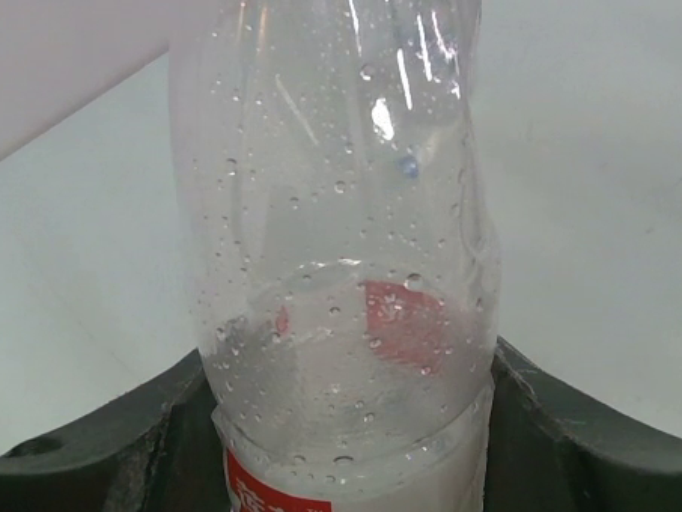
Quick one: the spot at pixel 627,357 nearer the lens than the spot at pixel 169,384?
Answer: No.
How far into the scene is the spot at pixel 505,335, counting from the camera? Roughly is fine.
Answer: 17 inches.
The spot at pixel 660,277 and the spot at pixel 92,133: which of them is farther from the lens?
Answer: The spot at pixel 92,133.
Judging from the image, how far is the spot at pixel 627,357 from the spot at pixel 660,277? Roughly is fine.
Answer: 3 inches.
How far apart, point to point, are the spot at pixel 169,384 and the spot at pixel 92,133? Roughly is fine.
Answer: 24 inches.
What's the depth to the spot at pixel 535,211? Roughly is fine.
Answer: 19 inches.
